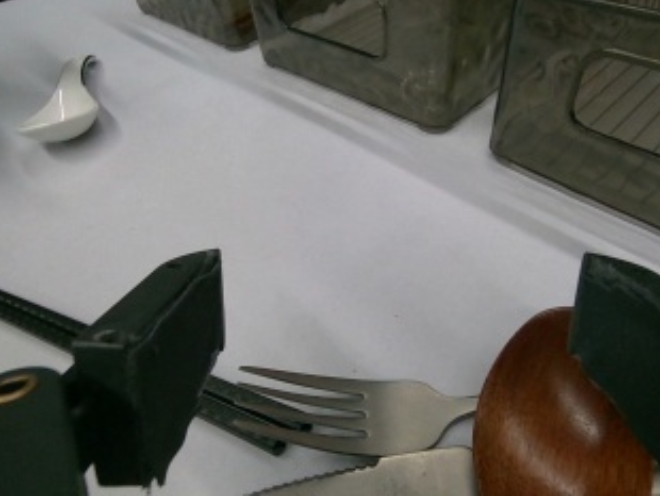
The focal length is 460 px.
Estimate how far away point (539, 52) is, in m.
0.171
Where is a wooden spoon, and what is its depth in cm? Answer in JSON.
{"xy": [556, 445], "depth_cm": 11.1}
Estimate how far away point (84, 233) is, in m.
0.215
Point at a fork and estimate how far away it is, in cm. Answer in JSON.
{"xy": [392, 418], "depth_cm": 14.0}
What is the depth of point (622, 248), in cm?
17.8
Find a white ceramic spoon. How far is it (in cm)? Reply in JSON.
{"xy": [64, 118], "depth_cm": 26.5}
